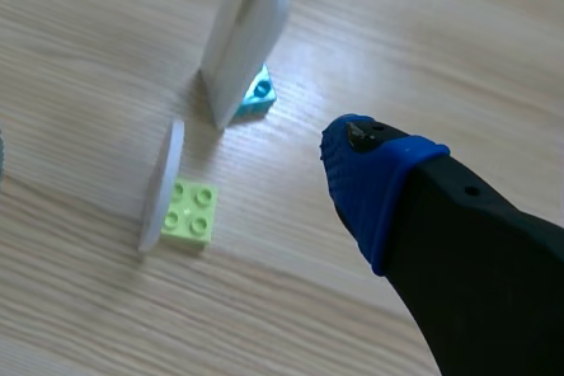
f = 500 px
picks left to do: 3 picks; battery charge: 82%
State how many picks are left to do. 3 picks
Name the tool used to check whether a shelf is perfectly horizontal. A spirit level
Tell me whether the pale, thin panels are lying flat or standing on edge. The pale panels are standing on edge.
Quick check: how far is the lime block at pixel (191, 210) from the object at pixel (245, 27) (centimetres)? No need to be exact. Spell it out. eleven centimetres
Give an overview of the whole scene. Two thin, whitish panels stand on a surface with a light wood grain, one beside a lime green block and the other partly hiding a shiny blue block. A black gripper finger with a blue textured tip reaches in from the right. A bit of something bluish is just visible at the left edge.
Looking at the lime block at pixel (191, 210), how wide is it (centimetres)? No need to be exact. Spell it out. three centimetres
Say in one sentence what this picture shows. It shows a gripper finger over a wood-grain surface holding a couple of small toy-like blocks and two thin whitish panels.
